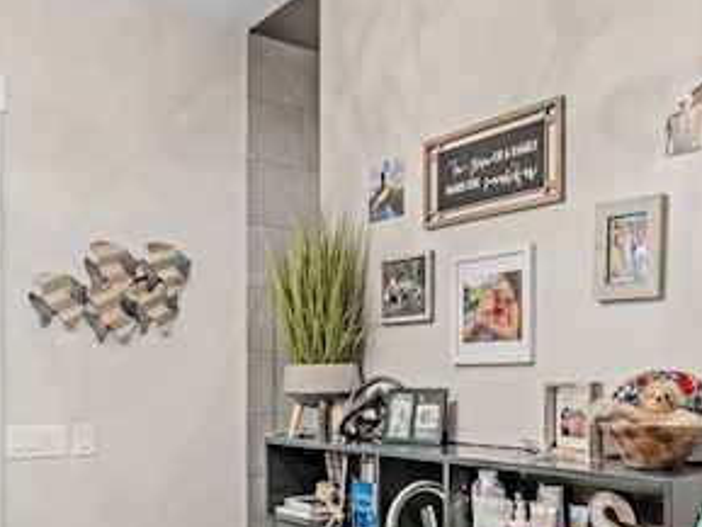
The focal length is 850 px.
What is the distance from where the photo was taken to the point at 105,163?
3.42 m

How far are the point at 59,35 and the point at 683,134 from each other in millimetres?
2421

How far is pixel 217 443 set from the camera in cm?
357

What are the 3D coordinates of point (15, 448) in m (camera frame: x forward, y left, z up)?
(3.09, 1.22, -0.68)

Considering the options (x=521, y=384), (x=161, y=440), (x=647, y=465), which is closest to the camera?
(x=647, y=465)

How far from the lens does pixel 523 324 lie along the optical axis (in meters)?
2.22

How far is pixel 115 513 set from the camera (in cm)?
327

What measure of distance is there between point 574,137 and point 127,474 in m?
2.19

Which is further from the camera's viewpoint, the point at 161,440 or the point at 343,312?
the point at 161,440

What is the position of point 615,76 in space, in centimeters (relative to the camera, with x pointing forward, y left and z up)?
(207, -64, 44)

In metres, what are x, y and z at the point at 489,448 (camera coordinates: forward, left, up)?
(2.27, -0.38, -0.51)

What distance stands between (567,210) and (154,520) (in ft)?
7.06

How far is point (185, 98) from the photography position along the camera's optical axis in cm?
367

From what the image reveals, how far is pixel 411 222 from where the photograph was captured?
8.74 ft

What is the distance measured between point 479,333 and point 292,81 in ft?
6.69

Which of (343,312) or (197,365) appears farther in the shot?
(197,365)

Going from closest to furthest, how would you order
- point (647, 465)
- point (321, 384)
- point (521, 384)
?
point (647, 465), point (521, 384), point (321, 384)

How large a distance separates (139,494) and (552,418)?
1920 mm

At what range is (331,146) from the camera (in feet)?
10.0

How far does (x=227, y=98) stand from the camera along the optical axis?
379 cm

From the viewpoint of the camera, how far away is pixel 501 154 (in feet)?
7.71

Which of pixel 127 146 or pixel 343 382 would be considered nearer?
pixel 343 382

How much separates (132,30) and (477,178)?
1806mm
